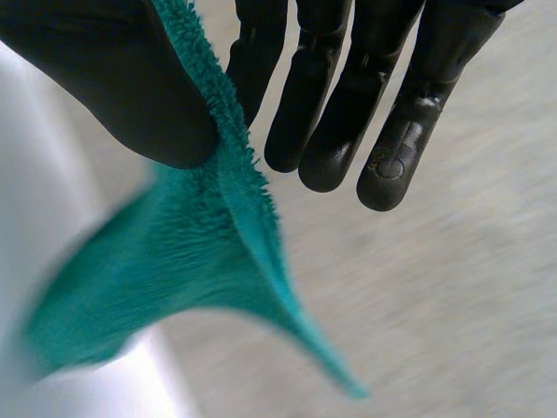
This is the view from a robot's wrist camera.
Question: depth check: the point at [314, 412] vs the point at [4, 323], which is farther
Answer: the point at [314, 412]

Question: What's the camera depth reading for the point at [122, 152]?
Answer: 70.0 cm

Question: What's the z-distance of the point at [427, 243] from the camera?
Answer: 58.1 cm

Question: If I drew a straight line from the point at [427, 243] to the point at [555, 31], how long would it be?
Answer: 39.7 cm

Question: Where along the depth axis is the point at [419, 280], counting from the camera?
Answer: 57.7 cm

Question: Is the separation between the point at [357, 216] and the camera under 30 cm? Write 1 for yes and 0 for no.
Answer: 0

Question: From the point at [419, 280], how far is the point at [122, 152]?
Answer: 57.5 cm

